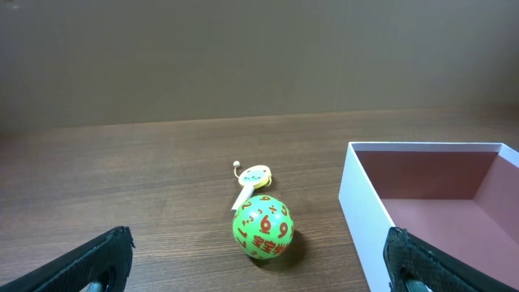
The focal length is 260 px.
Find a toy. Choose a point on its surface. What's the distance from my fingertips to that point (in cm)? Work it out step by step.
Where the fingertips would meet: pixel (257, 240), depth ~ 9.5 cm
Toy: pixel (262, 221), depth ~ 25.7 cm
Forward = object depth - fingertip depth = 25.7 - 9.5 = 16.2 cm
Right of the fingertips ~ 0.3 cm
Down from the fingertips ~ 3.9 cm
Straight-line distance = sqrt(forward**2 + right**2 + down**2) = sqrt(16.2**2 + 0.3**2 + 3.9**2) = 16.7 cm
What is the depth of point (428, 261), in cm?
7.1
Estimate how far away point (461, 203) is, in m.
0.358
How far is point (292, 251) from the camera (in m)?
0.297
